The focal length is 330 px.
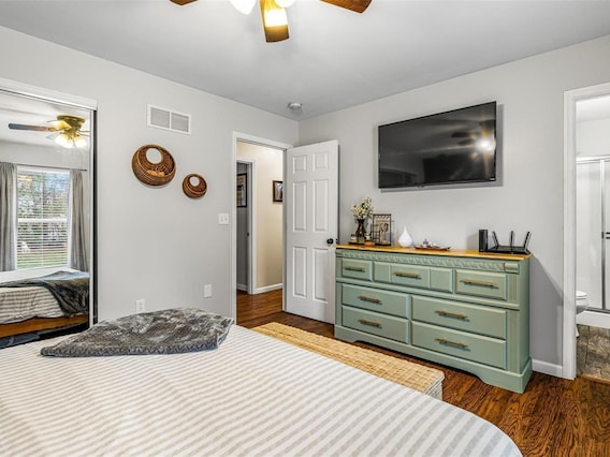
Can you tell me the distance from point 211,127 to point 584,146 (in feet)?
14.0

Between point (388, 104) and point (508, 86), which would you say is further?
point (388, 104)

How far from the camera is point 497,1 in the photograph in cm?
192

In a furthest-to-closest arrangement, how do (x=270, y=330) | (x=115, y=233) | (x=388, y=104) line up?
1. (x=388, y=104)
2. (x=115, y=233)
3. (x=270, y=330)

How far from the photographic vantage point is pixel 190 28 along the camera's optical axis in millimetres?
2292

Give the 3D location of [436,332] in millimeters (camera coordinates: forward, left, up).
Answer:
(2622, -1063, -836)

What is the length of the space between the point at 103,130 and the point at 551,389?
3927 mm

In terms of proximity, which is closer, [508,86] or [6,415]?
[6,415]

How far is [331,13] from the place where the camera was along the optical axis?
207 centimetres

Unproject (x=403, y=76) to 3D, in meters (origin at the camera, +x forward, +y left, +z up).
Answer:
(2.96, -0.89, 1.38)

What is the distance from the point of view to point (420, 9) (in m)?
2.00

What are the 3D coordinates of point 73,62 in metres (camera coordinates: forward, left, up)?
(2.63, 1.78, 1.28)

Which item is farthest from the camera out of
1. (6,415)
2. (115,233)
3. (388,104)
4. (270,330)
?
(388,104)

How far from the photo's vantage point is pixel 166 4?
2.05 meters

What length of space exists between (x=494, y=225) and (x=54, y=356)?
302cm

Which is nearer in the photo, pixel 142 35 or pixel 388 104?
pixel 142 35

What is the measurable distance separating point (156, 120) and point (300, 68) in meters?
1.39

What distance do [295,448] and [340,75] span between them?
2.90 m

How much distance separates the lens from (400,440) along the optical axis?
2.81 feet

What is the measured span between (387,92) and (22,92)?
3.00 m

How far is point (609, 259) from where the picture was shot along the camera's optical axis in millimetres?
3612

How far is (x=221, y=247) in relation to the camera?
357 centimetres

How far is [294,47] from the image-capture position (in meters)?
2.49
